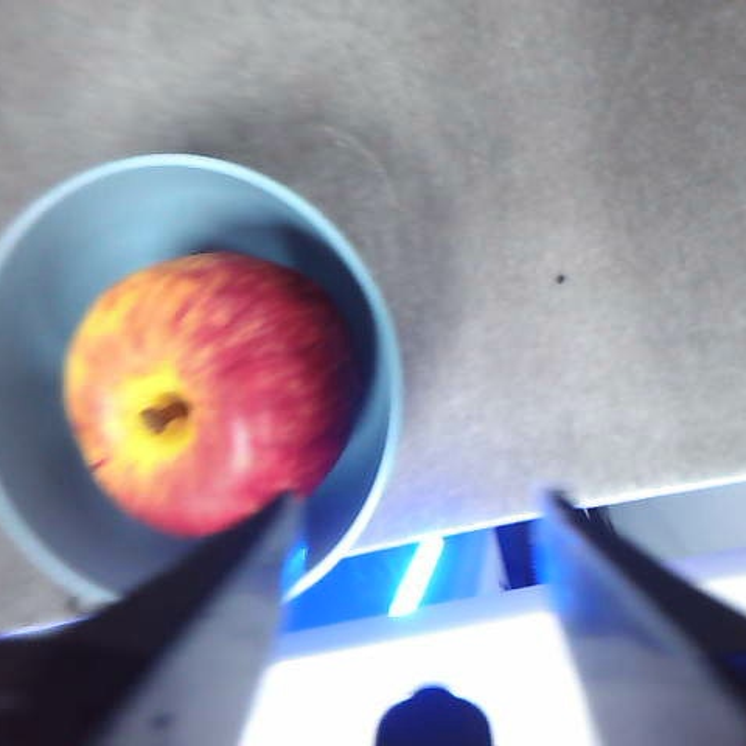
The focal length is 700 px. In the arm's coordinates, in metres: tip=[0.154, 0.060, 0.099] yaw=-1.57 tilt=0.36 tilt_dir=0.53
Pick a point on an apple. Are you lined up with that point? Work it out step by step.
Apple: pixel (210, 379)
Going straight down, the gripper lands at: (476, 432)
Gap right in the image ≈ -0.056 m
Gap up in the image ≈ 0.021 m
Image right, in the arm's axes = (cos(yaw), sin(yaw)) = (cos(-1.57), sin(-1.57)) = (0.001, -1.000)
Image up, in the arm's axes = (-sin(yaw), cos(yaw)) = (1.000, 0.001)
Move = gap right · image right + gap up · image up = -0.056 · (0.001, -1.000) + 0.021 · (1.000, 0.001) = (0.021, 0.056) m
Target = tip + move = (0.154, 0.060) + (0.021, 0.056) = (0.175, 0.116) m
Length of the move = √(0.021² + 0.056²) = 0.060 m
Lined up (within 0.02 m)? 0.060 ≥ 0.02, so no
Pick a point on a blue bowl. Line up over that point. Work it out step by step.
Blue bowl: pixel (134, 213)
Going straight down, the gripper lands at: (476, 432)
Gap right in the image ≈ -0.095 m
Gap up in the image ≈ 0.065 m
Image right, in the arm's axes = (cos(yaw), sin(yaw)) = (cos(-1.57), sin(-1.57)) = (0.001, -1.000)
Image up, in the arm's axes = (-sin(yaw), cos(yaw)) = (1.000, 0.001)
Move = gap right · image right + gap up · image up = -0.095 · (0.001, -1.000) + 0.065 · (1.000, 0.001) = (0.065, 0.095) m
Target = tip + move = (0.154, 0.060) + (0.065, 0.095) = (0.219, 0.155) m
Length of the move = √(0.065² + 0.095²) = 0.115 m
Lined up to begin with (within 0.02 m)? 0.115 ≥ 0.02, so no
